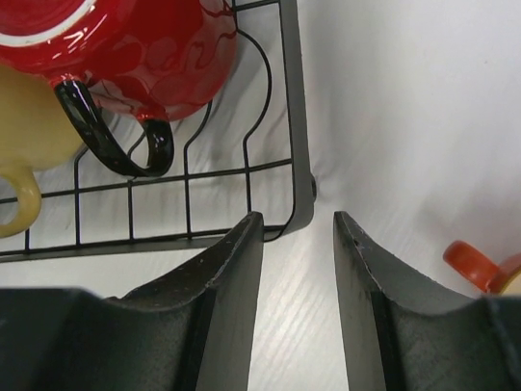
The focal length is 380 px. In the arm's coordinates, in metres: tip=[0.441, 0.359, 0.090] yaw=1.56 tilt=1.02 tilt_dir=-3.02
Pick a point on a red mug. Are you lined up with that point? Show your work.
Red mug: at (113, 16)
Where the gripper would land if lowered vertically: (322, 220)
Gap right in the image ≈ -0.054 m
Gap up in the image ≈ 0.065 m
Image right, in the arm's axes = (cos(yaw), sin(yaw)) = (cos(1.56), sin(1.56)) = (0.011, 1.000)
Image up, in the arm's axes = (-sin(yaw), cos(yaw)) = (-1.000, 0.011)
Move = gap right × image right + gap up × image up = -0.054 × (0.011, 1.000) + 0.065 × (-1.000, 0.011) = (-0.066, -0.053) m
Goal = tip + move = (0.441, 0.359) + (-0.066, -0.053) = (0.375, 0.306) m
Distance to move = √((-0.066)² + (-0.053)²) = 0.085 m
Lined up (within 0.02 m)? 0.085 ≥ 0.02, so no
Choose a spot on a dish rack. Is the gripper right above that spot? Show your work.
Dish rack: at (275, 83)
Where the gripper would land if lowered vertically: (322, 220)
Gap right in the image ≈ -0.028 m
Gap up in the image ≈ 0.080 m
Image right, in the arm's axes = (cos(yaw), sin(yaw)) = (cos(1.56), sin(1.56)) = (0.011, 1.000)
Image up, in the arm's axes = (-sin(yaw), cos(yaw)) = (-1.000, 0.011)
Move = gap right × image right + gap up × image up = -0.028 × (0.011, 1.000) + 0.080 × (-1.000, 0.011) = (-0.080, -0.027) m
Goal = tip + move = (0.441, 0.359) + (-0.080, -0.027) = (0.361, 0.332) m
Distance to move = √((-0.080)² + (-0.027)²) = 0.084 m
Lined up (within 0.02 m)? 0.084 ≥ 0.02, so no
